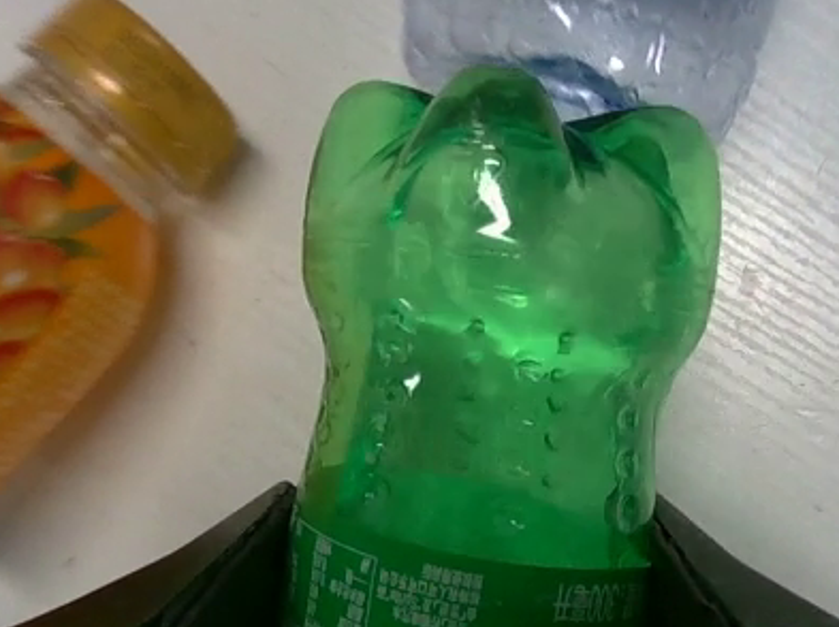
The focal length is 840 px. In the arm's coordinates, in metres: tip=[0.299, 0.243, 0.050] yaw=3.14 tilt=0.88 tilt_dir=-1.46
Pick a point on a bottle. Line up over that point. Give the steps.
Bottle: at (509, 263)
Spot straight below the gripper: (466, 506)
Gap right in the picture ≈ 0.013 m
Gap up in the picture ≈ 0.036 m
Picture right, in the arm's axes = (cos(yaw), sin(yaw)) = (cos(3.14), sin(3.14)) = (-1.000, 0.002)
Picture up, in the arm's axes = (-sin(yaw), cos(yaw)) = (-0.002, -1.000)
Move = gap right × picture right + gap up × picture up = 0.013 × (-1.000, 0.002) + 0.036 × (-0.002, -1.000) = (-0.013, -0.036) m
Goal = tip + move = (0.299, 0.243) + (-0.013, -0.036) = (0.286, 0.207) m
Length of the move = √((-0.013)² + (-0.036)²) = 0.038 m
Lined up before moving (within 0.02 m)? 0.038 ≥ 0.02, so no
